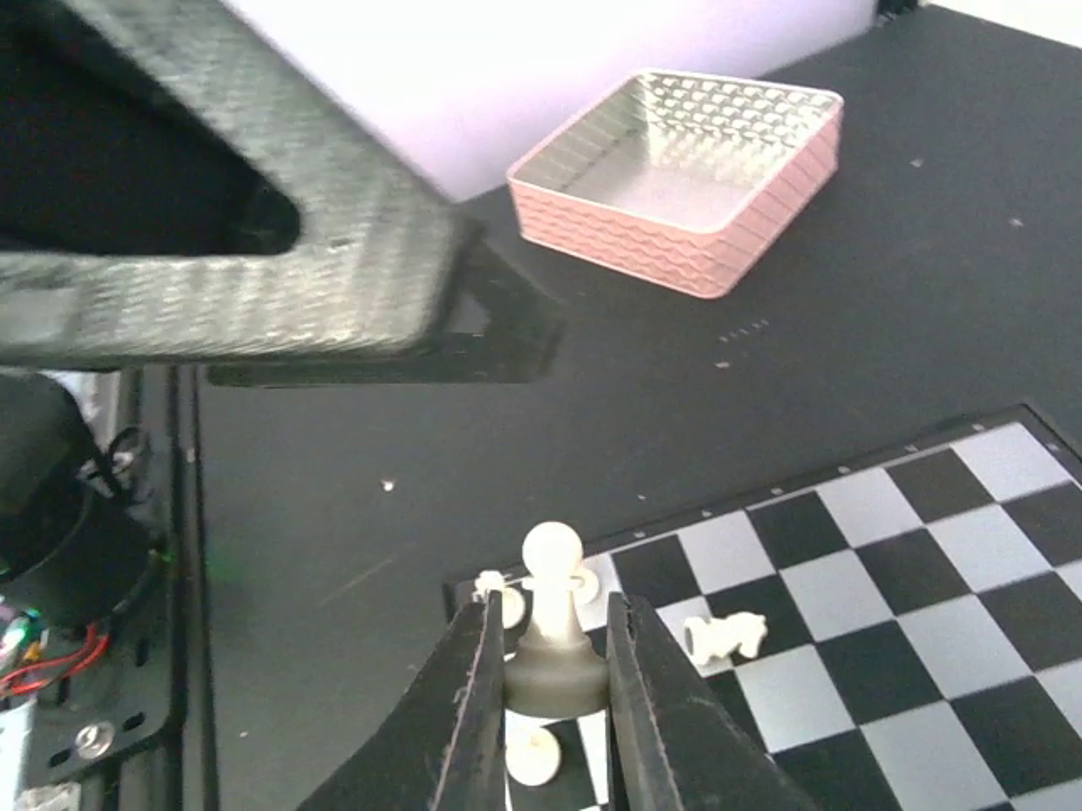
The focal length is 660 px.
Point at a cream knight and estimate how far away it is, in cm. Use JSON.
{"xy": [724, 636], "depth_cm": 25.1}
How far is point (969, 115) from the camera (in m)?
0.476
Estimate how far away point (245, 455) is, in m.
0.416
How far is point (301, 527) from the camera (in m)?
0.367
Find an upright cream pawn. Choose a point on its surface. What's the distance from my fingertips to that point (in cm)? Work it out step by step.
Where the fingertips would meet: at (553, 637), depth ≈ 9.6 cm
Upright cream pawn: at (553, 592), depth ≈ 8.8 cm
Ahead = object depth − fingertip depth = 8.8 − 9.6 = -0.8 cm
Right of the fingertips ≈ 0.0 cm
Down from the fingertips ≈ -0.9 cm
Straight-line distance = √(ahead² + right² + down²) = √((-0.8)² + 0.0² + (-0.9)²) = 1.2 cm
